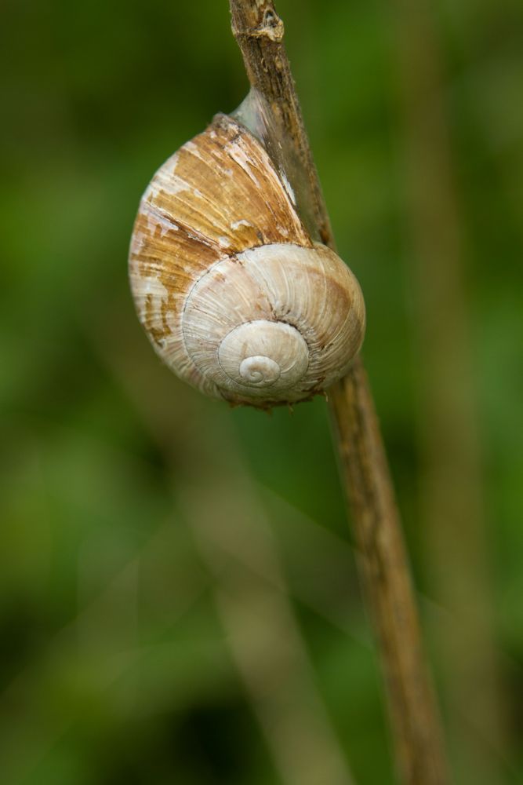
Looking at this photo, what's the depth of the spiral shell seen at (240, 277)? Roughly is fine.
Answer:
around 15 centimetres
